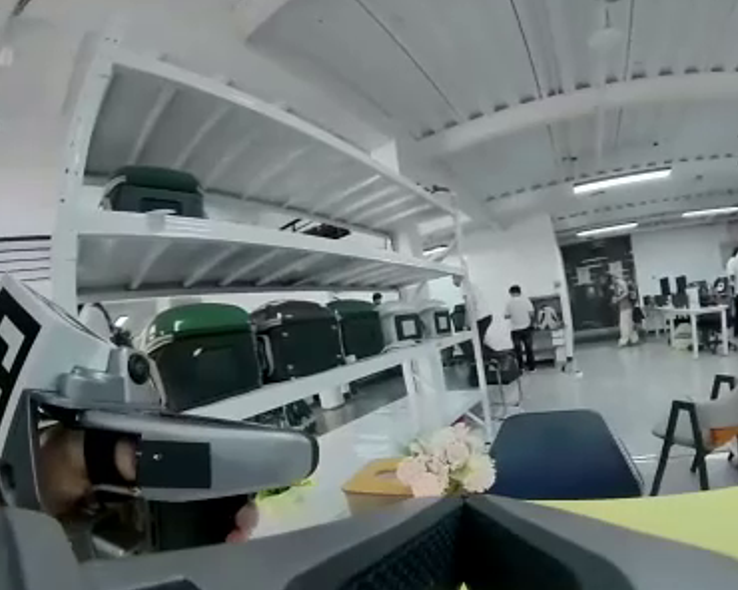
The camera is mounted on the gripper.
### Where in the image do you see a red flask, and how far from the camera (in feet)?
I'd need a view that shows the red flask, and this one doesn't.

